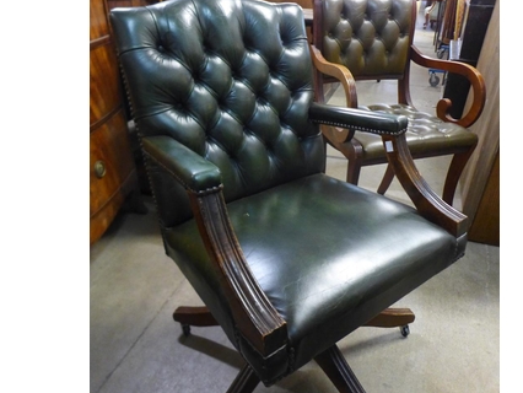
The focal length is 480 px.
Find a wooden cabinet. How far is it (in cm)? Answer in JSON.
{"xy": [104, 117], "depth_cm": 153.9}
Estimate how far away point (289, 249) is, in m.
1.021
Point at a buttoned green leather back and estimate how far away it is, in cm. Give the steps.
Position in the image: (222, 89)
Opposite edges: (154, 5), (291, 177)
Size in pixels = √((291 − 154)² + (177 − 5)²) = 220 px
Actual size ≈ 55.1 cm
Depth = focal length × actual size ÷ size in pixels = 480 × 55.1 ÷ 220 = 120.2 cm
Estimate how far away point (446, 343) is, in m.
1.458
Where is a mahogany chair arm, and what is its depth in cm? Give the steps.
Position in the image: (221, 242)
Opposite edges: (165, 136), (275, 350)
Size in pixels = √((275 − 165)² + (350 − 136)²) = 241 px
Actual size ≈ 44.5 cm
Depth = focal length × actual size ÷ size in pixels = 480 × 44.5 ÷ 241 = 88.6 cm
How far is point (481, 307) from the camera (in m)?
1.596
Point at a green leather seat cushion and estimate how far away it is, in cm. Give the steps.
Position in the image: (321, 260)
Opposite edges: (188, 275), (463, 243)
Size in pixels = √((463 − 188)² + (275 − 243)²) = 277 px
Actual size ≈ 60.1 cm
Depth = focal length × actual size ÷ size in pixels = 480 × 60.1 ÷ 277 = 104.1 cm
